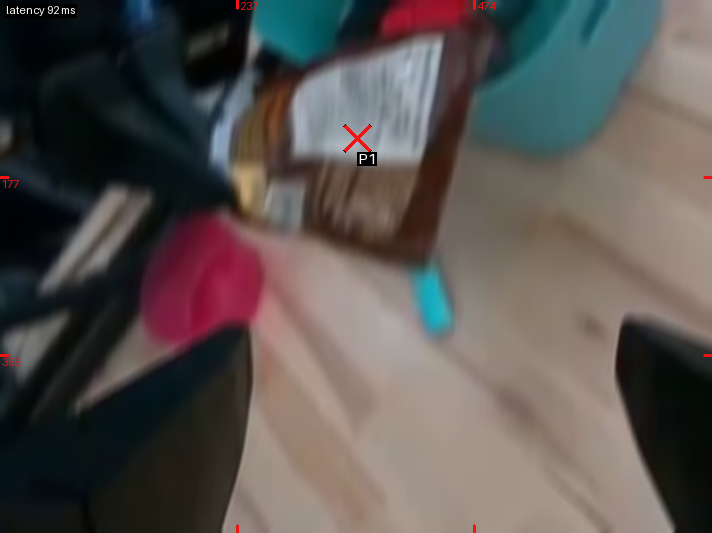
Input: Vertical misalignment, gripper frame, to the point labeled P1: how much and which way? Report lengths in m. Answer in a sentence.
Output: The up/down move of the end effector in its own frame that lines it up with the point labeled P1 is 0.010 m up.
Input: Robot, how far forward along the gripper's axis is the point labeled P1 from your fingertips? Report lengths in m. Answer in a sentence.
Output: The point labeled P1 lies ahead of the gripper tips, along the gripper axis, by 0.127 m.
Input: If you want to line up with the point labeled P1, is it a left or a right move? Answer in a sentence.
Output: Measured against the claw, the point labeled P1 lies left.
